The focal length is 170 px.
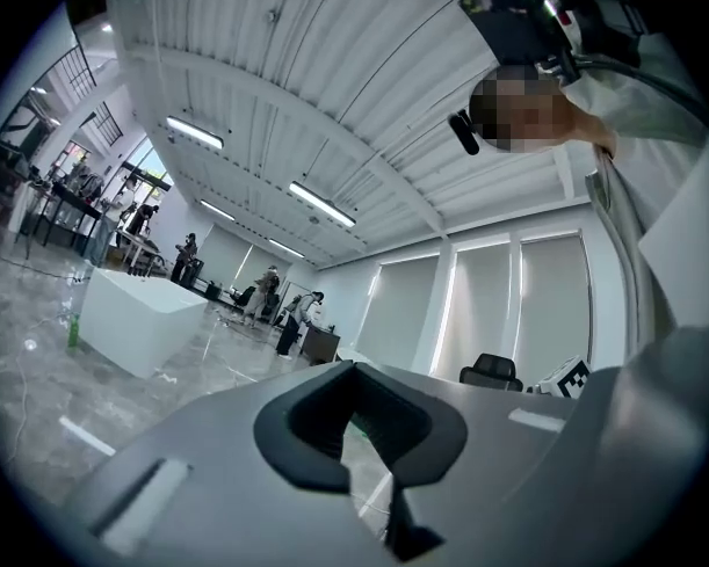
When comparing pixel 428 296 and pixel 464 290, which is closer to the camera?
pixel 464 290

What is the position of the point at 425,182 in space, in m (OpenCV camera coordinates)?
(0.899, -1.273, 1.925)

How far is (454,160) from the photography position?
1.487m

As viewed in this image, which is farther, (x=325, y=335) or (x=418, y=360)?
(x=325, y=335)

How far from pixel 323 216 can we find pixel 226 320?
3311 mm

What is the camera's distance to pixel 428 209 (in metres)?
2.222

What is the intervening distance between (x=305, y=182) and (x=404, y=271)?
2.390 m

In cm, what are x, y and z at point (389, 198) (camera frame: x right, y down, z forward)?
(52.6, -127.3, 243.0)

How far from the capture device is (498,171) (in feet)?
4.403

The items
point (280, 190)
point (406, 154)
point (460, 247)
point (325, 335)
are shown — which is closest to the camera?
point (406, 154)

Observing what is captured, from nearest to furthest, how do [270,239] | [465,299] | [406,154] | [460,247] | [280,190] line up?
[406,154], [465,299], [460,247], [280,190], [270,239]

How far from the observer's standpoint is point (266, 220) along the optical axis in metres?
4.219

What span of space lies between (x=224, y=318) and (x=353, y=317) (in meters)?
3.189

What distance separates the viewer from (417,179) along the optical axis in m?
1.918

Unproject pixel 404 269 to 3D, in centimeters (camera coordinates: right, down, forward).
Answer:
(95.4, -26.4, 325.5)

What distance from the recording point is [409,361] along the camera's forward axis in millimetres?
2411

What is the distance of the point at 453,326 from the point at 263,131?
12.081 feet

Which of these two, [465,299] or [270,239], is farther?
[270,239]

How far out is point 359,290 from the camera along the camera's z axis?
4.060 metres

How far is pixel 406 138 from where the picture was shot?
4.787 feet

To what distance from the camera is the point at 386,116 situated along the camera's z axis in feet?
4.244

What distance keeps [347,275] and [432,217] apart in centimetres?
283.7

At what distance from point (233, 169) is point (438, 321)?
437.0 centimetres
